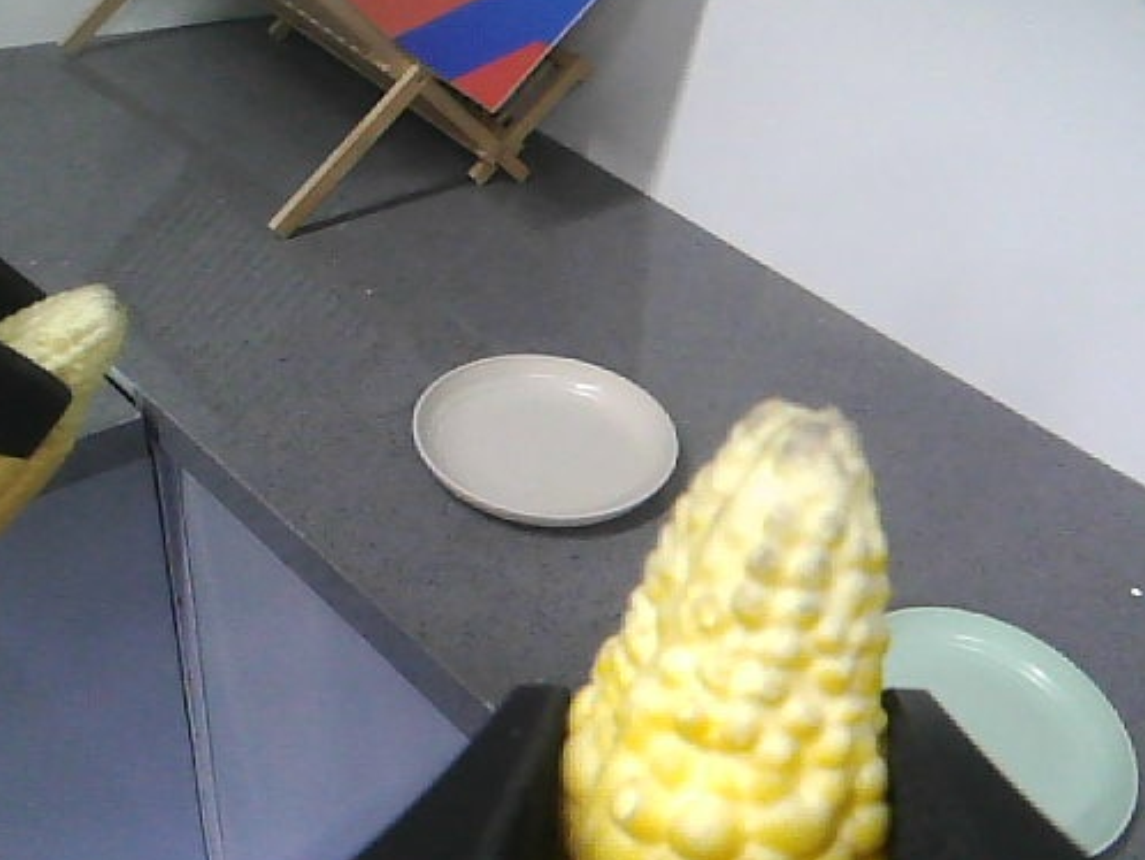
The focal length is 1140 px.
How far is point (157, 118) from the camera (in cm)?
116.3
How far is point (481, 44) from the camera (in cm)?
101.1
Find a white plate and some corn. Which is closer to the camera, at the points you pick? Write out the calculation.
White plate: pixel (555, 442), depth ≈ 88.4 cm
Corn: pixel (723, 759), depth ≈ 10.0 cm
Depths: 10.0 < 88.4
Answer: corn
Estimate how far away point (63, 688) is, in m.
0.952
